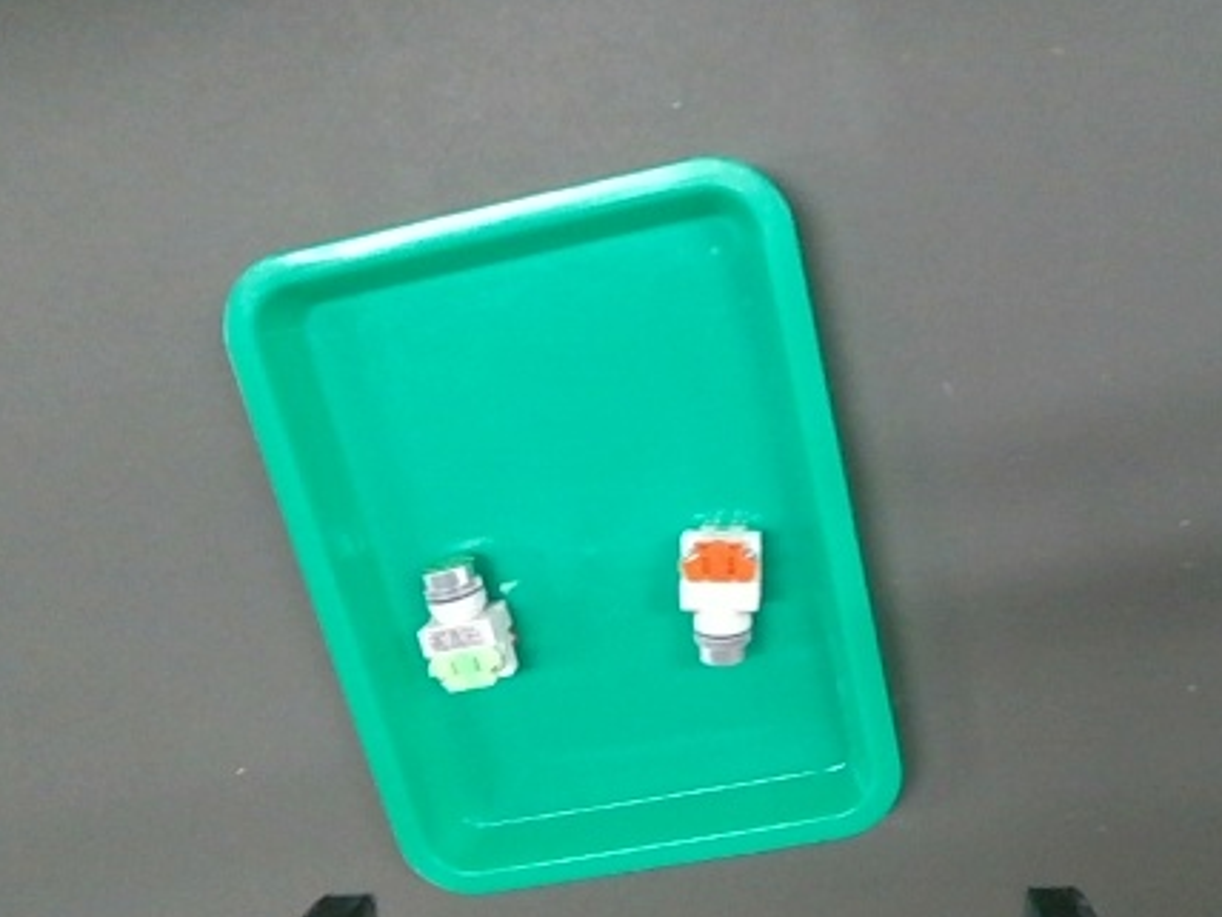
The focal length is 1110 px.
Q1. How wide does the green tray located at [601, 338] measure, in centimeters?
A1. about 26.3 cm

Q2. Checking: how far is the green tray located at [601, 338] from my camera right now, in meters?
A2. about 0.518 m

